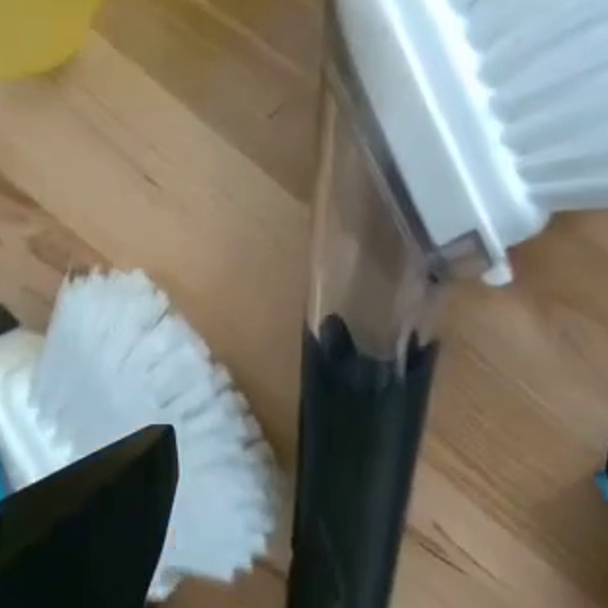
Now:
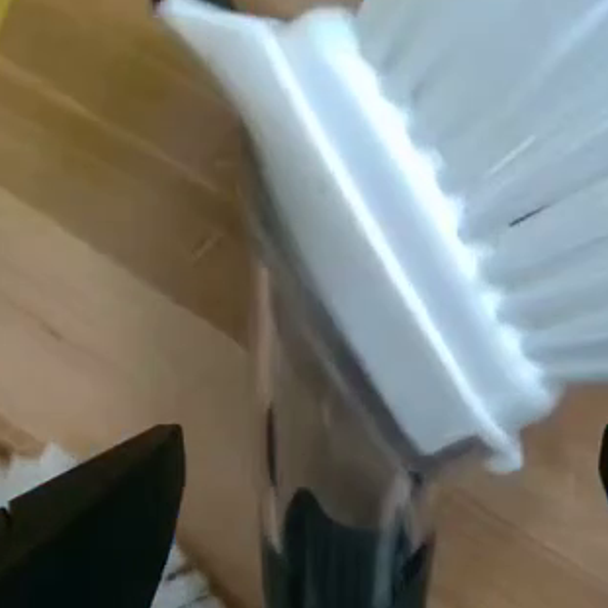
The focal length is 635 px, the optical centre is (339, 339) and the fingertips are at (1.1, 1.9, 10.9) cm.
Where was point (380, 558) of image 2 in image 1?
[397, 348]
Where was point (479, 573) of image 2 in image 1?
[469, 413]
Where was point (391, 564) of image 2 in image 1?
[405, 352]
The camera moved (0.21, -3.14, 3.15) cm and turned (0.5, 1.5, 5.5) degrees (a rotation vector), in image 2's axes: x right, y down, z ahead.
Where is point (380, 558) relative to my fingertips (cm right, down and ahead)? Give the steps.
Same point in image 1: (397, 348)
Lens distortion: small
Corrected for the turn = (397, 348) rotated by (-0.5, -1.5, -5.5) degrees = (381, 349)
Parallax in y = 349 - 558 = -209 px
Pixels from centre = 349 - 339 = 10 px
Depth = (focal length * move down - pixels from centre * move ahead) / parallax = (635 * (-3.14) - 10 * 3.15) / (-209) = (-1993.9 - 31.5) / (-209) = -2025.4 / (-209) = 9.7 cm
Right of the camera = (x - centre x) * depth / focal length = (380 - 339) * 9.7 / 635 = 0.6 cm
Down from the camera = (y - centre y) * depth / focal length = (558 - 339) * 9.7 / 635 = 3.3 cm
From the fingertips = (right, down, depth) - fingertips = (0.6, 3.3, 9.7) - (1.1, 1.9, 10.9) = (-0.5, 1.4, -1.2) cm
If I closed now, would that point be between the fingertips? yes
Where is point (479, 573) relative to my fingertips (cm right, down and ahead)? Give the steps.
Same point in image 1: (469, 413)
Lens distortion: small
Corrected for the turn = (469, 413) rotated by (-0.5, -1.5, -5.5) degrees = (459, 406)
Parallax in y = 406 - 573 = -167 px
Pixels from centre = 406 - 339 = 67 px
Depth = (focal length * move down - pixels from centre * move ahead) / parallax = (635 * (-3.14) - 67 * 3.15) / (-167) = (-1993.9 - 211.05) / (-167) = -2204.95 / (-167) = 13.2 cm
Right of the camera = (x - centre x) * depth / focal length = (479 - 339) * 13.2 / 635 = 2.9 cm
Down from the camera = (y - centre y) * depth / focal length = (573 - 339) * 13.2 / 635 = 4.9 cm
From the fingertips = (right, down, depth) - fingertips = (2.9, 4.9, 13.2) - (1.1, 1.9, 10.9) = (1.8, 3.0, 2.3) cm
If I closed now, would that point be between the fingertips? no
